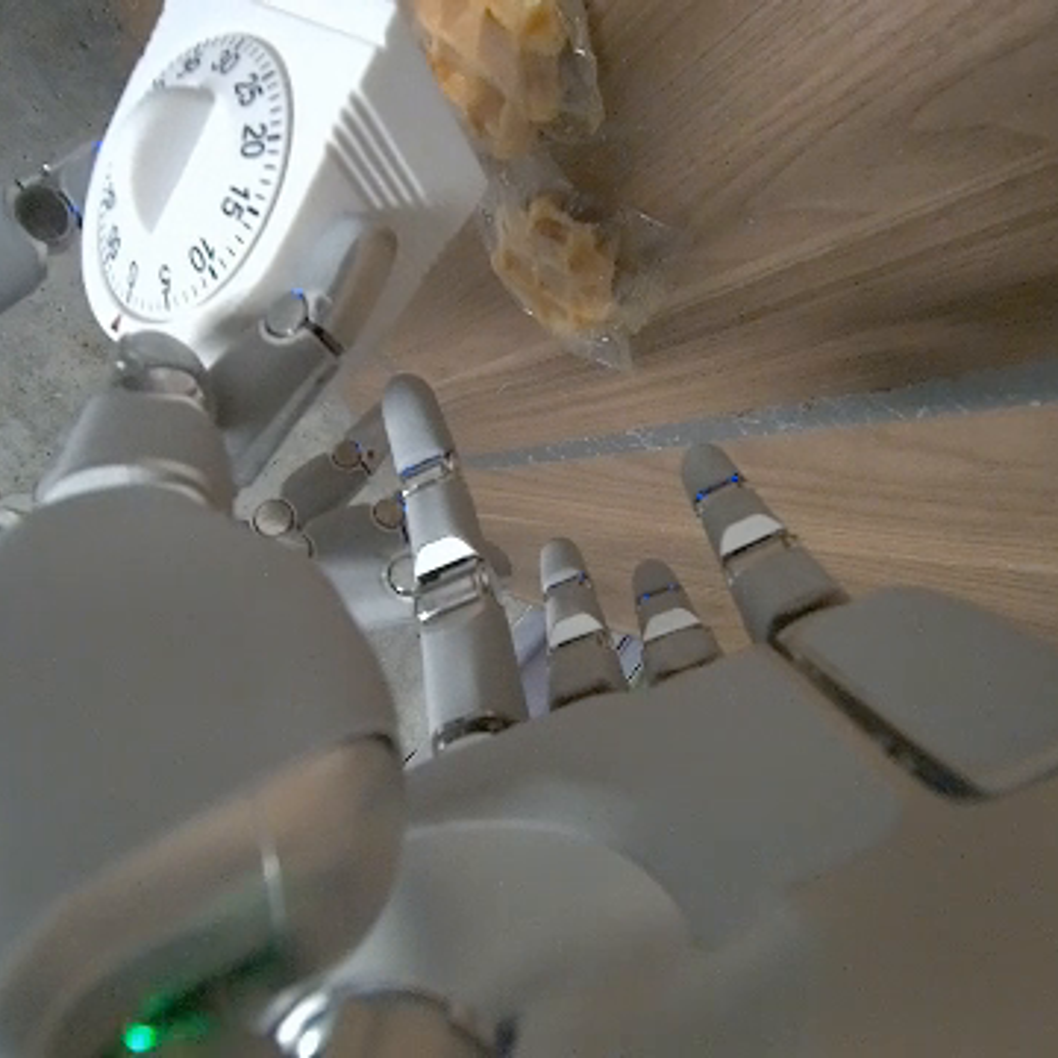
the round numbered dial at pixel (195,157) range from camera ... 0.152 m
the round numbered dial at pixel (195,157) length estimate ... 0.064 m
